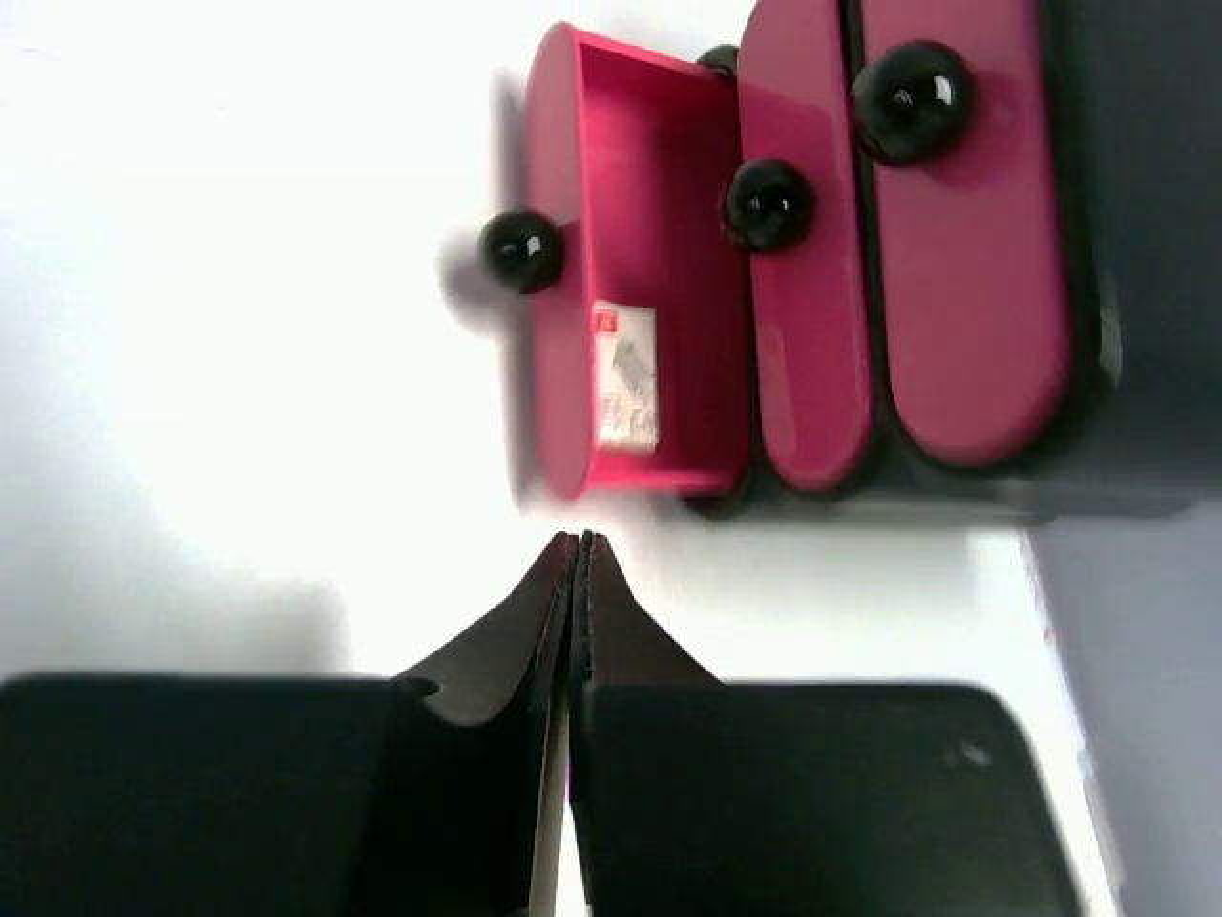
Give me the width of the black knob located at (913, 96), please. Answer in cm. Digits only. 2.8
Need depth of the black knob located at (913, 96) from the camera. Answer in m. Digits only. 0.185
